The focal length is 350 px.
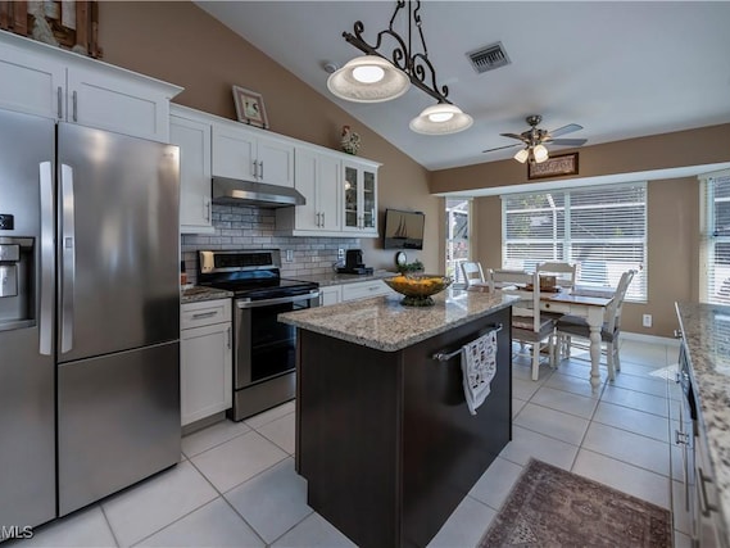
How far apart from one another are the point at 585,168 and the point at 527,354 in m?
2.42

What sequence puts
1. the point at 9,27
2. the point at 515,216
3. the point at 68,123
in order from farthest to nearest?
the point at 515,216
the point at 9,27
the point at 68,123

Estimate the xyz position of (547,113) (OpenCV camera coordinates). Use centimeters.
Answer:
(191, -169, 375)

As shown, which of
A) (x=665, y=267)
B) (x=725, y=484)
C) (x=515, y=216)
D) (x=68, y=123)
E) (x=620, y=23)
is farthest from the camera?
(x=515, y=216)

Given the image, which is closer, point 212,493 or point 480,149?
point 212,493

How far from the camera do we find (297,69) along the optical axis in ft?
11.9

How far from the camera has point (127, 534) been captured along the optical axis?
157cm

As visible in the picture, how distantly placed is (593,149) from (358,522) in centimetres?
479

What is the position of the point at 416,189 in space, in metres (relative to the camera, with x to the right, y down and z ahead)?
(0.80, -1.32, 5.52)

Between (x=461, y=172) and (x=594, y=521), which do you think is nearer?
(x=594, y=521)

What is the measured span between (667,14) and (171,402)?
4.01 m

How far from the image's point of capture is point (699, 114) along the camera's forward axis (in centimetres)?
355

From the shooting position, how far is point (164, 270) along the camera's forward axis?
6.28 ft

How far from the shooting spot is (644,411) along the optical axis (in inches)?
109

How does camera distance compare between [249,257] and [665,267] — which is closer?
[249,257]

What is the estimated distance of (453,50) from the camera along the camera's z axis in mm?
2971

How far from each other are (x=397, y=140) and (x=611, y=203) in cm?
309

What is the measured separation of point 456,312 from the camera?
69.3 inches

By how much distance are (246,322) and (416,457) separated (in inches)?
64.9

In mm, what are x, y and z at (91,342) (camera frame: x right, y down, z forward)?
(-1321, 328, 1662)

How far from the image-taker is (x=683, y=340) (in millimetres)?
1552

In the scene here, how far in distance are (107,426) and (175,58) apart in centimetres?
274

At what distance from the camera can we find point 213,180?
271cm
